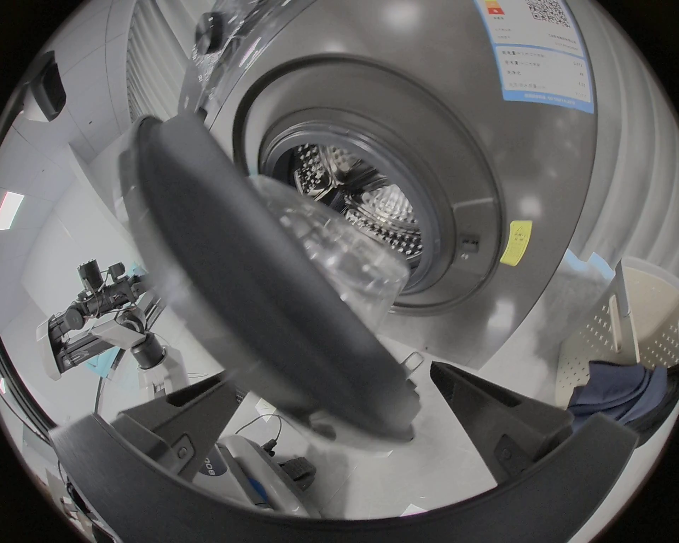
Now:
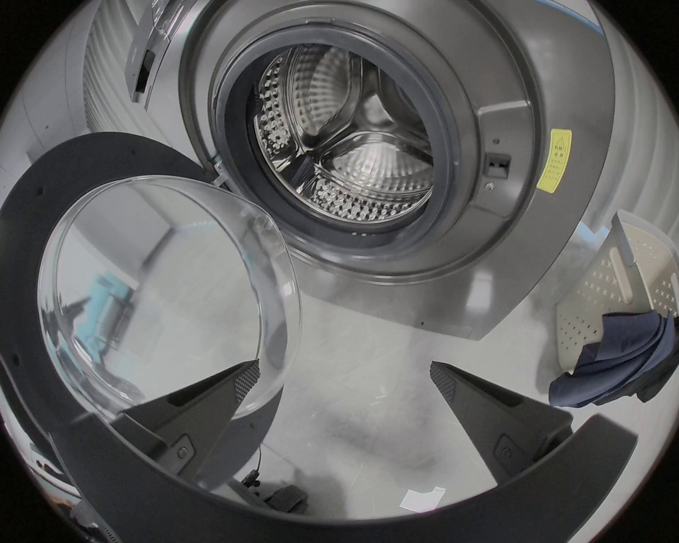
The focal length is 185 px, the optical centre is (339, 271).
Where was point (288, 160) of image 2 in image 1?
[324, 191]
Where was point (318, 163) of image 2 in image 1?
[349, 196]
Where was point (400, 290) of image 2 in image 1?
[407, 318]
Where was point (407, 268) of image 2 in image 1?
[411, 302]
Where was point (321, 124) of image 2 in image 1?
[352, 163]
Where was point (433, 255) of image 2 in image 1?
[428, 296]
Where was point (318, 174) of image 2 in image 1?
[348, 204]
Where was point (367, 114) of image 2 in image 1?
hidden
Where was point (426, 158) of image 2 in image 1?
hidden
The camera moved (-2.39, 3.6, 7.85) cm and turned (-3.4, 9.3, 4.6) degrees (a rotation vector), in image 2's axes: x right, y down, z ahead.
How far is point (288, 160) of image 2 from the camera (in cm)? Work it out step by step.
In image 1: (324, 191)
Lens distortion: too large to triangulate
Estimated depth: about 45.4 cm
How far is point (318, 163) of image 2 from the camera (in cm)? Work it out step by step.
In image 1: (349, 196)
Lens distortion: too large to triangulate
Estimated depth: about 52.0 cm
